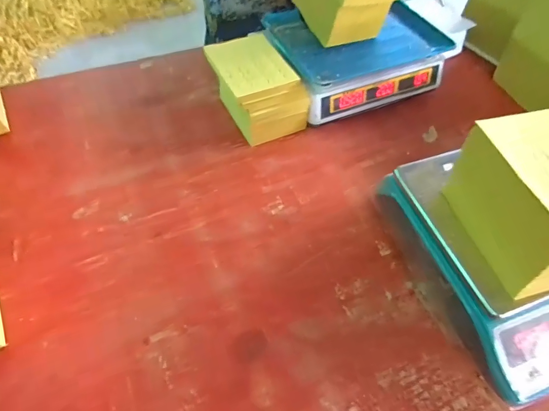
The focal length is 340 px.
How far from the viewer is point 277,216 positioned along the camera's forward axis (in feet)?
1.826

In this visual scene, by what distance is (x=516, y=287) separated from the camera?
14.71 inches

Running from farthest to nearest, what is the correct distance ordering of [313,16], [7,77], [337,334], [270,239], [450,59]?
[7,77] > [450,59] > [313,16] > [270,239] > [337,334]

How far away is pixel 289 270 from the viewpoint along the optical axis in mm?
505

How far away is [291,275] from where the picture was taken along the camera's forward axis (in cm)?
50.1

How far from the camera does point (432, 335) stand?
0.459 metres

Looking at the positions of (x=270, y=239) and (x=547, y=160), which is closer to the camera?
(x=547, y=160)

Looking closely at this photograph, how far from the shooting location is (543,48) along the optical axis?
647 millimetres

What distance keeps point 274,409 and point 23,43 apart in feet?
8.581

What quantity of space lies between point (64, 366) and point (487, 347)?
0.511 m

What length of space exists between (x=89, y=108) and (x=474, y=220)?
710mm

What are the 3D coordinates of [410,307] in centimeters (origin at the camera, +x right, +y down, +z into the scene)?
(19.3, 14.4, 48.0)

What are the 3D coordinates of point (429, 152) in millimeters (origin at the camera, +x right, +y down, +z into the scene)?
(298, -102, 648)

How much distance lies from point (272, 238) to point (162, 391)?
0.806 feet

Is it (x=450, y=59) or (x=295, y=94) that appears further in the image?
(x=450, y=59)

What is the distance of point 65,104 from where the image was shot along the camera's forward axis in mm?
699

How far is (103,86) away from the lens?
72.7 centimetres

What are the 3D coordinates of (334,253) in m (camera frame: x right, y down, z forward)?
(0.092, 0.074, 0.525)

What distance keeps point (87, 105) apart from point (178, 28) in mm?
1841

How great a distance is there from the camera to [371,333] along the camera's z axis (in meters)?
0.461

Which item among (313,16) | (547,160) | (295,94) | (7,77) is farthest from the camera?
(7,77)

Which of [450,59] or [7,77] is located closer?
[450,59]

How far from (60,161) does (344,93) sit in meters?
0.517
